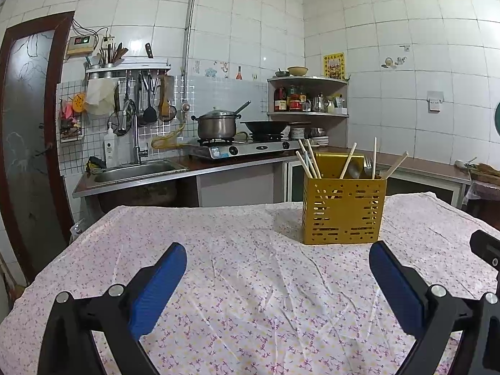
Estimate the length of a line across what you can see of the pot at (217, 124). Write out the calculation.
True size ≈ 17.8 cm
Opposite edges: (220, 110), (228, 139)
Apparent size = √((228 - 220)² + (139 - 110)²) = 30 px
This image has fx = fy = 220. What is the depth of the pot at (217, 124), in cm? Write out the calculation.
Depth = focal length × true size / apparent size = 220 × 17.8 / 30 = 130.5 cm
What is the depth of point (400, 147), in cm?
162.4
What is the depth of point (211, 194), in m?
1.132
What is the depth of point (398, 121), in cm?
159.1
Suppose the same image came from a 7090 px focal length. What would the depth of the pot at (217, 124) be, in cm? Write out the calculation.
Depth = focal length × true size / apparent size = 7090 × 17.8 / 30 = 4206.7 cm
